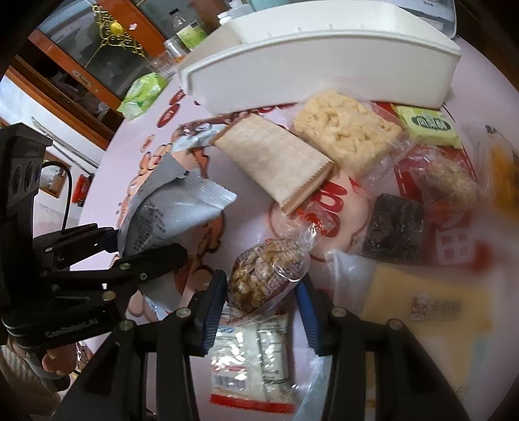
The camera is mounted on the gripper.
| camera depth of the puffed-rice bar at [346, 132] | 0.125 m. |
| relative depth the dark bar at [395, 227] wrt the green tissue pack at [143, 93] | -0.269 m. |
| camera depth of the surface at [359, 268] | 0.105 m. |
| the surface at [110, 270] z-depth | 0.089 m. |
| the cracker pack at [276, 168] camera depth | 0.150 m. |
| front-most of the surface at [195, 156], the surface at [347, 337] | The surface at [347, 337]. |
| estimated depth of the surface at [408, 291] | 0.079 m. |
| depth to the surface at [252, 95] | 0.183 m. |
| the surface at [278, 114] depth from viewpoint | 0.191 m. |
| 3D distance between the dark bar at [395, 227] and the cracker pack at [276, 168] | 0.097 m. |
